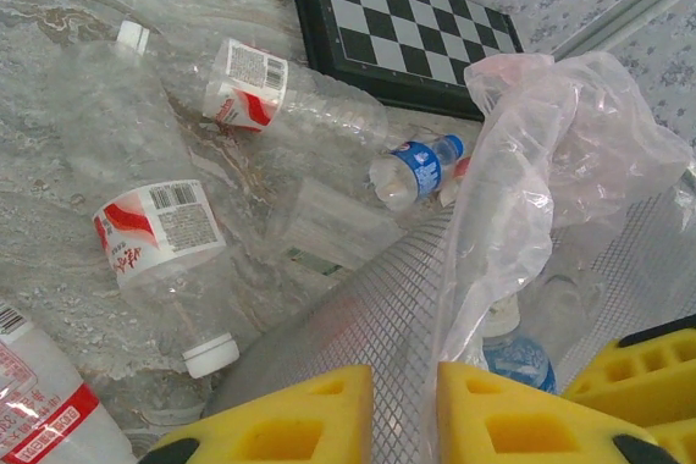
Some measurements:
The blue cap appears at a camera distance of 522 mm.
In reality, the red-and-white barcoded label at pixel (155, 224) is 47 mm wide.
The distance between the lens and the red-and-white barcoded label at pixel (155, 224) is 286 mm.
